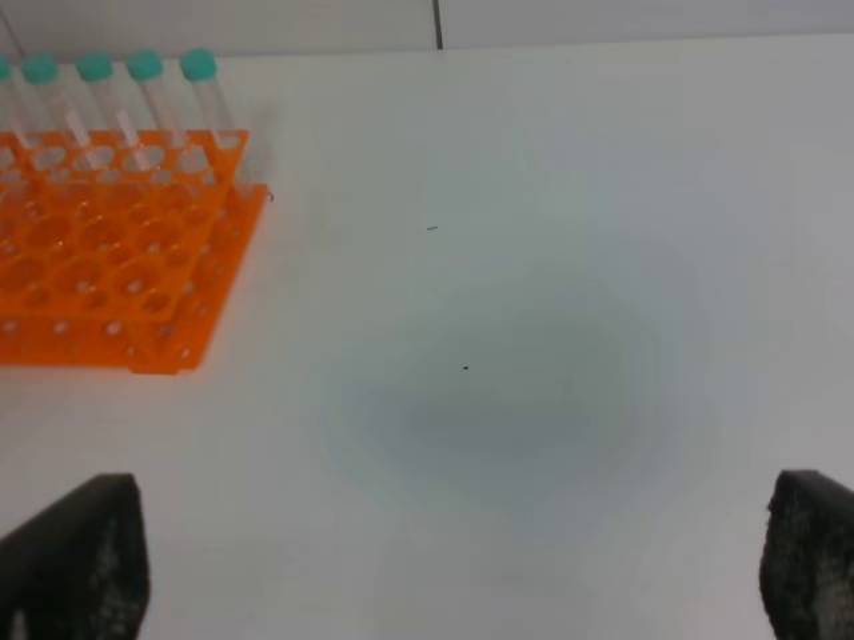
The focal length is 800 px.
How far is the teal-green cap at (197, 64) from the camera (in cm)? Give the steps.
Real size ≈ 2.1 cm
Endpoints: (180, 67), (215, 63)
Apparent size = sqrt((215 - 180)^2 + (67 - 63)^2) = 35 px
Distance from the camera = focal length * real size / apparent size = 800 * 2.1 / 35 = 48.0 cm
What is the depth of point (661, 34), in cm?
67.9
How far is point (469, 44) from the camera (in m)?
0.700
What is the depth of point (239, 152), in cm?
54.3
